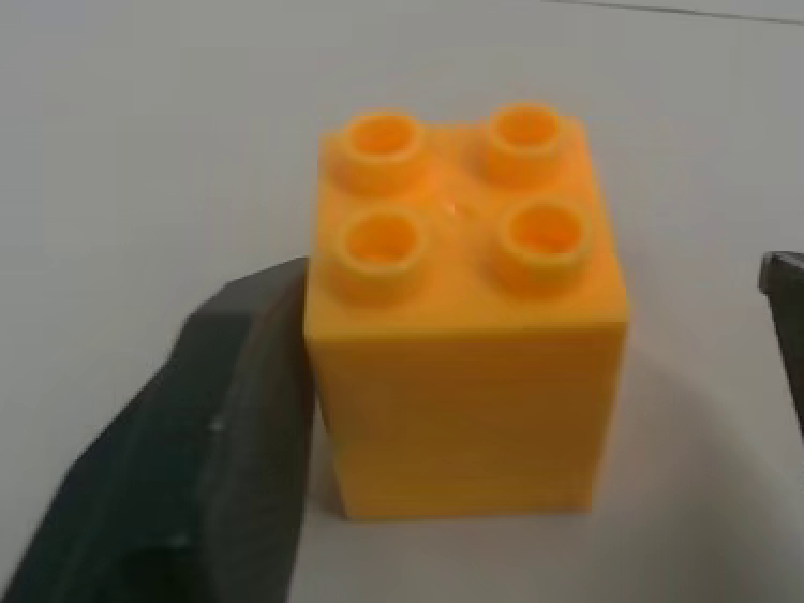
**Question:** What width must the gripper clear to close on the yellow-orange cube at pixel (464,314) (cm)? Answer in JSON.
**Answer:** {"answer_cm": 3.1}

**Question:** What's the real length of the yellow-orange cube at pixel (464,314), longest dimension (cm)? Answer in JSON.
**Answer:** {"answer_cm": 4.8}

